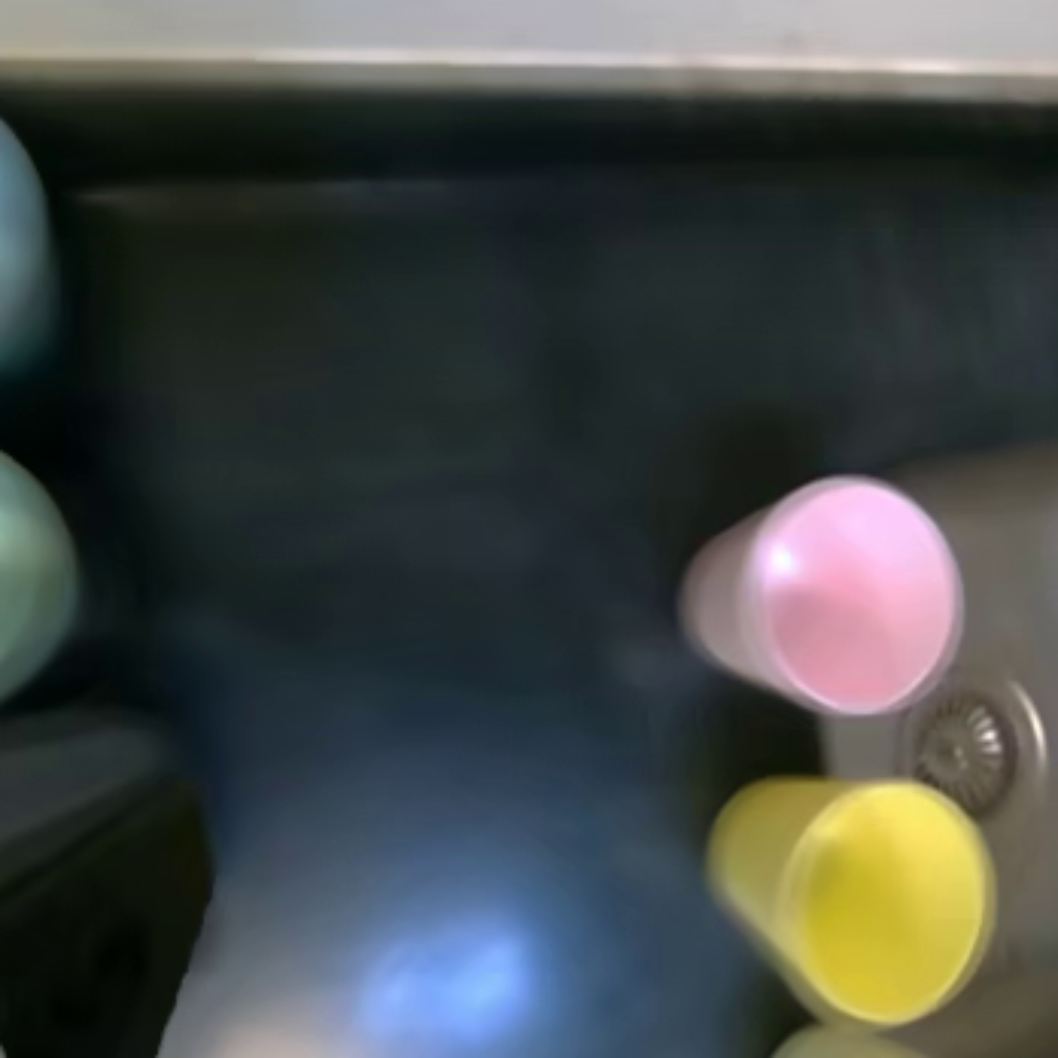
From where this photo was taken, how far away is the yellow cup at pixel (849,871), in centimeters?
36.5 centimeters.
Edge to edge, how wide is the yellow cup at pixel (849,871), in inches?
3.9 inches.
